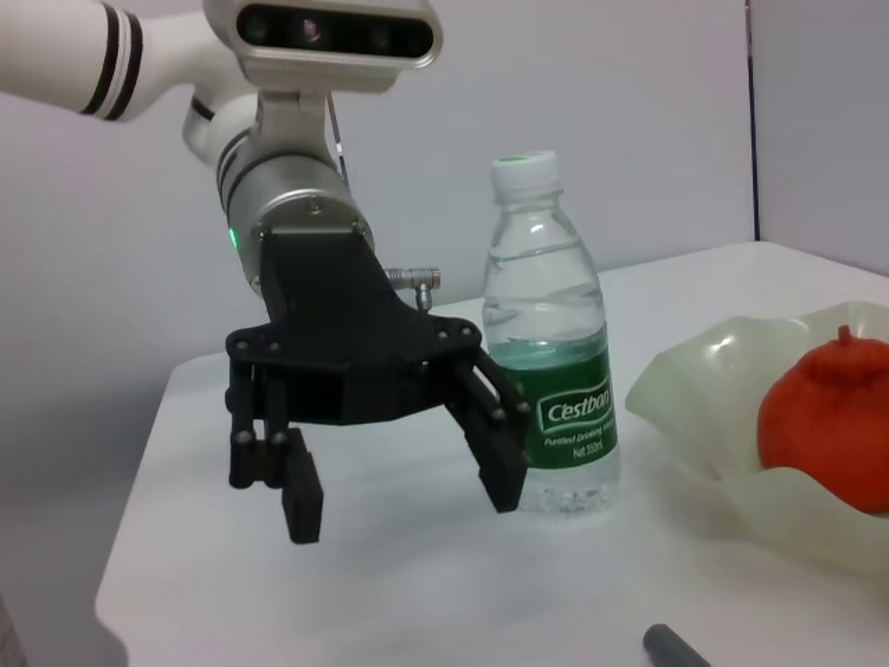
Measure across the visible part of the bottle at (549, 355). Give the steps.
Actual span ≈ 17.6 cm
Edge pixels: (524, 155), (569, 514)
Apparent span = √((569 - 524)² + (514 - 155)²) = 362 px
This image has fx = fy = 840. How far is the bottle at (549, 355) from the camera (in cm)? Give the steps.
Distance from the camera = focal length · actual span / apparent span = 840 · 17.6 / 362 = 40.8 cm
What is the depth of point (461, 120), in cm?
79.1
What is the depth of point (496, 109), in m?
0.79
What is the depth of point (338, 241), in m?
0.34
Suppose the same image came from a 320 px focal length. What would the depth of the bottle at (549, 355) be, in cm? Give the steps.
Distance from the camera = focal length · actual span / apparent span = 320 · 17.6 / 362 = 15.6 cm
